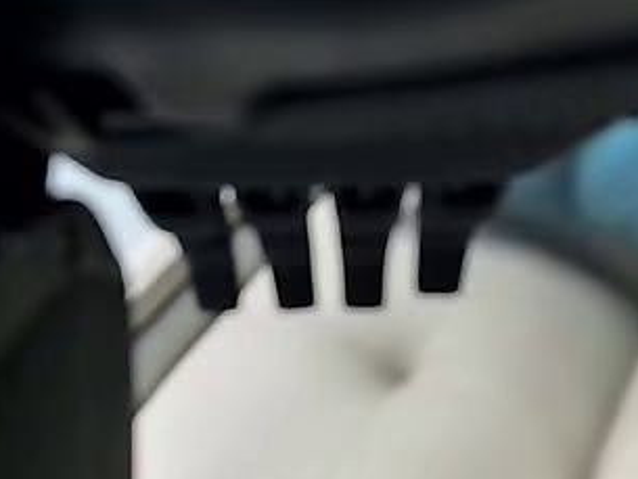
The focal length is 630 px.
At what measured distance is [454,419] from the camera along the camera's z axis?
18.47 inches

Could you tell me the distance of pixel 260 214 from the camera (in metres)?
0.102

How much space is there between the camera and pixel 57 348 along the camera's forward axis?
6.9 cm

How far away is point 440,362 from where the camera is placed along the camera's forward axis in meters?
0.500

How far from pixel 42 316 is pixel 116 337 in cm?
1.5

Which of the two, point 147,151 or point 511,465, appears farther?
point 511,465

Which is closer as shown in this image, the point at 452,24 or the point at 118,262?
the point at 452,24

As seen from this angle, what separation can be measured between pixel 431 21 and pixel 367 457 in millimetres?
446

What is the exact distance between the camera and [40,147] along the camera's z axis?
0.066 meters

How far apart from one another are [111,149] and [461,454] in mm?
437

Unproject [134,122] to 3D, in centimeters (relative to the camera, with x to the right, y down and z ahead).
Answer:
(-1.8, -1.1, 6.4)

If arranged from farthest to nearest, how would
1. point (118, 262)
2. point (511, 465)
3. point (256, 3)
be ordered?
1. point (511, 465)
2. point (118, 262)
3. point (256, 3)

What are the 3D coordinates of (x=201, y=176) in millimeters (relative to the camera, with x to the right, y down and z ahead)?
(-13, -7, 75)

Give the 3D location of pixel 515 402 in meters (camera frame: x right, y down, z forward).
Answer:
(0.153, 0.127, 0.473)

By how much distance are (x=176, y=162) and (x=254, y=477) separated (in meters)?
0.427

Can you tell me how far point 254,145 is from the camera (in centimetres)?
6.8

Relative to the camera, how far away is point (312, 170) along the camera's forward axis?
7.4 cm

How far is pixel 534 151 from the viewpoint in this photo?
0.229ft

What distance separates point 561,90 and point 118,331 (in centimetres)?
5.9

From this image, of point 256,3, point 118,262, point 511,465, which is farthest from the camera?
point 511,465

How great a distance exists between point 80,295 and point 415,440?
427 mm

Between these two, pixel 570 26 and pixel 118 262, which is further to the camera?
pixel 118 262

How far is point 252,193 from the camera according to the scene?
0.095m
